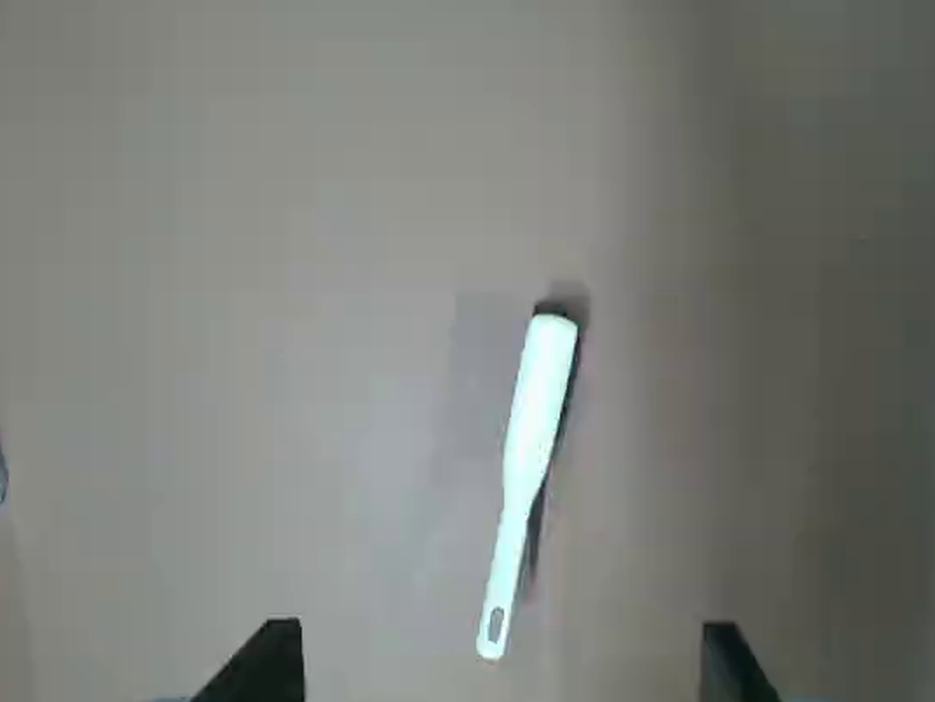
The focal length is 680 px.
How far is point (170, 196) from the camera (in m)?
0.57
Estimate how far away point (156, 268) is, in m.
0.58
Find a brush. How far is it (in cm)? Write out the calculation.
Pixel: (525, 456)
Edge pixels: (487, 659), (556, 315)
Size in the image = sqrt((556 - 487)^2 + (659 - 315)^2) = 351 px
Real size: about 30.8 cm
Distance from the camera = focal length * real size / size in the image = 680 * 30.8 / 351 = 59.7 cm
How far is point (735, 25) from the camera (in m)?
0.54
